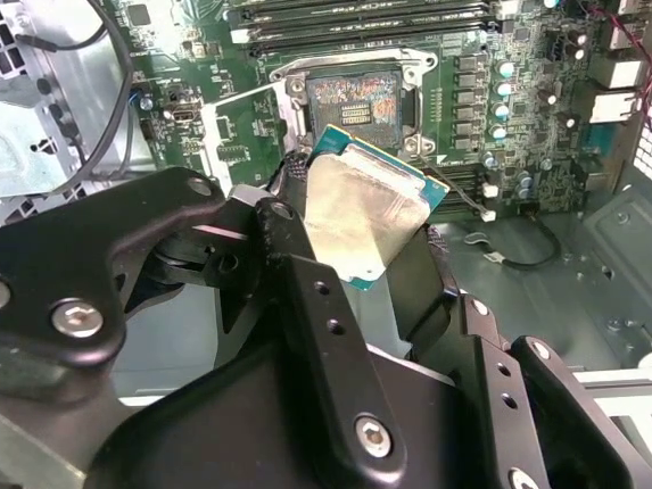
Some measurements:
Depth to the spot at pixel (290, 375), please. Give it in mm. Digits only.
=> 73
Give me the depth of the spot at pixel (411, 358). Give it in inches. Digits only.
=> 4.8
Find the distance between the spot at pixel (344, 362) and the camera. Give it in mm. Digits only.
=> 72
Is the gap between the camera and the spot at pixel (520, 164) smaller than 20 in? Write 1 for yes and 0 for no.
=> 1
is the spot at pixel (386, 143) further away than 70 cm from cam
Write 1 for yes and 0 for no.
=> 0
